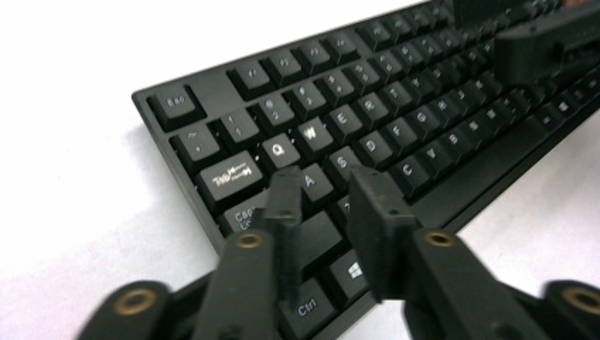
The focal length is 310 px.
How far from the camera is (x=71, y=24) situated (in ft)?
0.52

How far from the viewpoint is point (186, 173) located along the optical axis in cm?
12.3

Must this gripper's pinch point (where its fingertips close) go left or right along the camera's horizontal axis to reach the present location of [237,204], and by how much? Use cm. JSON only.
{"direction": "left", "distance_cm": 3.5}

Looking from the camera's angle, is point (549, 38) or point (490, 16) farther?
point (490, 16)

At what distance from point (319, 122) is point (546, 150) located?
0.482 feet

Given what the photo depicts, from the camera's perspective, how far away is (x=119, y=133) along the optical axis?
0.14m

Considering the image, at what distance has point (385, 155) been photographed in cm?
14.7

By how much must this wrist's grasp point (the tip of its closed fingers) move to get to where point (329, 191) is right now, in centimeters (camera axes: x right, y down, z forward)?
(0.3, 0.2, 1.8)

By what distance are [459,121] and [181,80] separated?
150 mm

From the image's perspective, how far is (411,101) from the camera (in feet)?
0.54

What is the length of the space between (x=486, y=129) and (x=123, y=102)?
0.19m

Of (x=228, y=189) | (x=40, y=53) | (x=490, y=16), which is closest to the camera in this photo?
(x=228, y=189)

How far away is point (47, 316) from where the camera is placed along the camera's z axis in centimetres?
10.6

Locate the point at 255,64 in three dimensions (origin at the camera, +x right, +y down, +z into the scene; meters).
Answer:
(-0.022, -0.051, 0.148)

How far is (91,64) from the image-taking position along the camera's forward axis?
0.15 metres

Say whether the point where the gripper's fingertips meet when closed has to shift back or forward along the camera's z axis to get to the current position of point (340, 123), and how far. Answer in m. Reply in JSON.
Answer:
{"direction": "forward", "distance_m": 0.034}

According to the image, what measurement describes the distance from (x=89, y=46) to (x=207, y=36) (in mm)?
60

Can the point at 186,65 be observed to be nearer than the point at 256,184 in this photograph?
No

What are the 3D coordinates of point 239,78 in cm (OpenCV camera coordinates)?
(-2.8, -4.3, 14.4)

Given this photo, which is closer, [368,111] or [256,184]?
[256,184]

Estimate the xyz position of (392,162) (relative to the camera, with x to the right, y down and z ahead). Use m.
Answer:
(0.046, -0.004, 0.152)

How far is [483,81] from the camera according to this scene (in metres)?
0.19

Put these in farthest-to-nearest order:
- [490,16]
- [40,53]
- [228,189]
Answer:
[490,16] → [40,53] → [228,189]

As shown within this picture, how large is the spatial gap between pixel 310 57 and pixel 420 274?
0.13 m

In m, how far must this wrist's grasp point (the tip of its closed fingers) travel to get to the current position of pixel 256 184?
0.03

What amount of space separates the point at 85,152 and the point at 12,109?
37 millimetres

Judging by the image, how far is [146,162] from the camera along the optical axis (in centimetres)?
13.8
